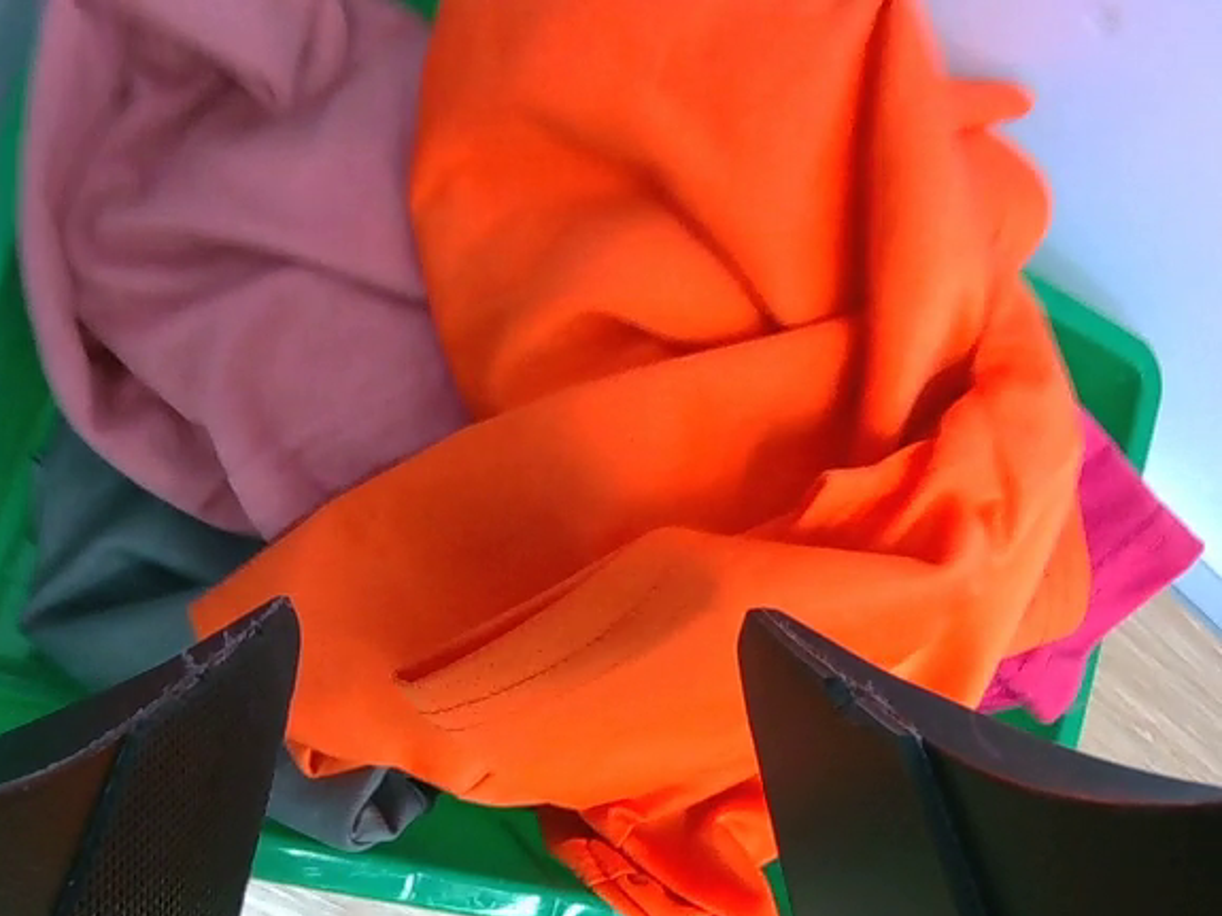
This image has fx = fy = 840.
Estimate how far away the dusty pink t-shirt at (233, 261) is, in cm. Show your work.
Actual size ≈ 8.5 cm
Edge pixels: (25, 281), (414, 244)
Size in the image = √((414 - 25)² + (281 - 244)²) = 391 px
Depth = focal length · actual size / size in the image = 840 · 8.5 / 391 = 18.3 cm
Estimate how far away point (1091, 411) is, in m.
0.31
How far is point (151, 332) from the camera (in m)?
0.19
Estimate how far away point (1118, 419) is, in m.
0.31
